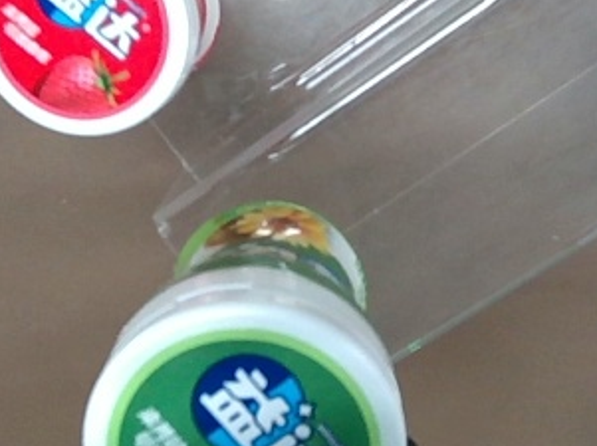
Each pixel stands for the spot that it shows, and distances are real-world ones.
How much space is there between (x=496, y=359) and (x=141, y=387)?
11.94 inches

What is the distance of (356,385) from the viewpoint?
125 millimetres

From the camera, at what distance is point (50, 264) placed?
15.43 inches

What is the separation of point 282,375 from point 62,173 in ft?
0.92

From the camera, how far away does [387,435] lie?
0.13 metres

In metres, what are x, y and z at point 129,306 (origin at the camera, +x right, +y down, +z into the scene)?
(-0.087, 0.043, 0.397)

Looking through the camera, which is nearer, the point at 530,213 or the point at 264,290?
the point at 264,290

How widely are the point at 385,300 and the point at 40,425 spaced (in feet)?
0.88

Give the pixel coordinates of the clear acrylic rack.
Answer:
(520, 108)

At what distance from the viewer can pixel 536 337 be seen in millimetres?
393

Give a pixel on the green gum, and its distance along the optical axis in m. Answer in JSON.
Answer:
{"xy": [244, 429], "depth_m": 0.127}

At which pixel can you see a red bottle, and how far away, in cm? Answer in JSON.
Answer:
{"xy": [88, 22], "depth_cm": 18.6}

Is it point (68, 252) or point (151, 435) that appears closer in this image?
point (151, 435)

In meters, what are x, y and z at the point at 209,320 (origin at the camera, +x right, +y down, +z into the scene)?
(-0.014, 0.016, 0.124)

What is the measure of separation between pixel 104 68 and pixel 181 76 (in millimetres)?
19

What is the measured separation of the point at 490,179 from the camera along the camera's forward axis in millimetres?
220

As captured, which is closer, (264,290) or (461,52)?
(264,290)

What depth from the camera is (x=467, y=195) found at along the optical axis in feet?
0.73

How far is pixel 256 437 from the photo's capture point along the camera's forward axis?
0.419ft

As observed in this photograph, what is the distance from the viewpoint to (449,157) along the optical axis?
220 mm
